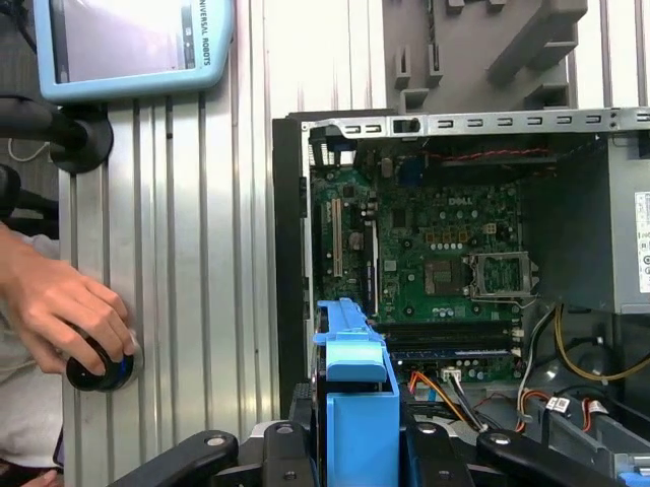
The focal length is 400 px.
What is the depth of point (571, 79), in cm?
46.9
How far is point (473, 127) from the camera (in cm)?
29.6
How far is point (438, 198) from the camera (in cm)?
45.0
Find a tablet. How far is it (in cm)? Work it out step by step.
Pixel: (105, 50)
Edges: (38, 52), (226, 52)
Span in pixels = 226 - 38 = 188 px
Real span ≈ 22.3 cm
Depth = focal length * real span / span in pixels = 400 * 22.3 / 188 = 47.4 cm
